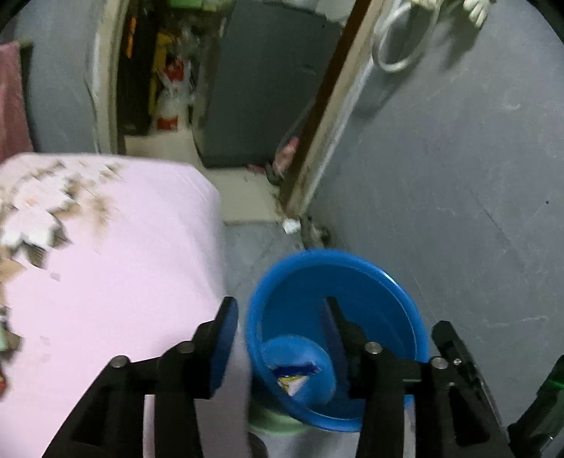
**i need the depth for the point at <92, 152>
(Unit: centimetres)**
Its depth is about 46.9 cm.

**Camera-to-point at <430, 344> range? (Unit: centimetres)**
50.5 cm.

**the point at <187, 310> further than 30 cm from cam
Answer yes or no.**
no

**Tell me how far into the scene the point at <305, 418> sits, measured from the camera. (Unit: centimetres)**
Its depth is about 18.3 cm.

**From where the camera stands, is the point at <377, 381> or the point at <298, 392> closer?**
The point at <377, 381> is in front.

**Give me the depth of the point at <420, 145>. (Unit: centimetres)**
Roughly 54.5 cm.

